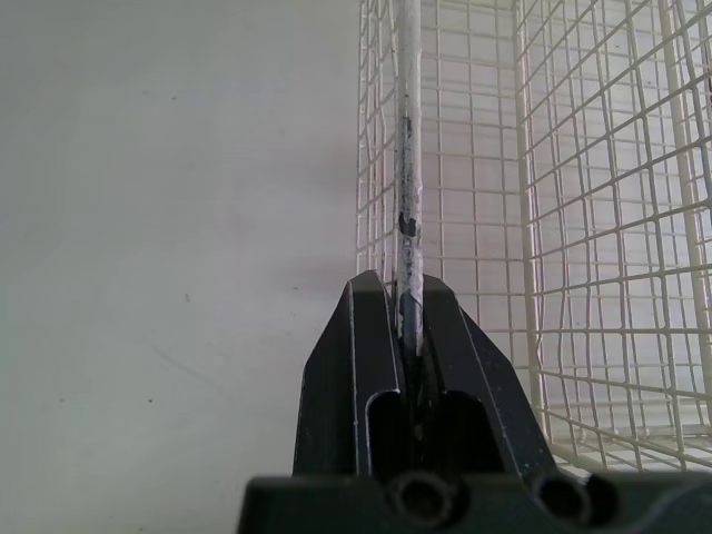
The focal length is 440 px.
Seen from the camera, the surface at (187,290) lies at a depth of 16.4 centimeters.
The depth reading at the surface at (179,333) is 16.2 centimeters.
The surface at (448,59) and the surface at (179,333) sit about 16.1 centimeters from each other.
